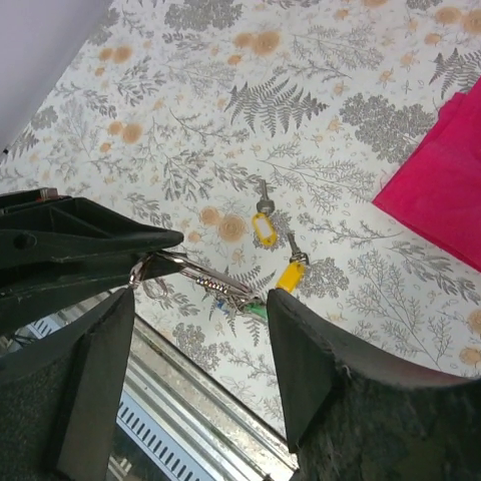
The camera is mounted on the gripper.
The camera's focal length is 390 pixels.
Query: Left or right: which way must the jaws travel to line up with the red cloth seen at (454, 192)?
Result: right
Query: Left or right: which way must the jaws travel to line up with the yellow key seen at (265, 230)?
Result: right
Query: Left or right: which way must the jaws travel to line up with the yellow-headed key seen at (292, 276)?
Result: right
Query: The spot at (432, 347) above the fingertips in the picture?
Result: no
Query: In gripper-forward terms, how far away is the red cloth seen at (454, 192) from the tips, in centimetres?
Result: roughly 24.9 centimetres
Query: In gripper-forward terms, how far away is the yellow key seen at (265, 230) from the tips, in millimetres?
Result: roughly 280 millimetres
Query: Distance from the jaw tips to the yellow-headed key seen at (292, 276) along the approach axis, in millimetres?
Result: roughly 215 millimetres
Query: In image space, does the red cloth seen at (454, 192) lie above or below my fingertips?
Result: above
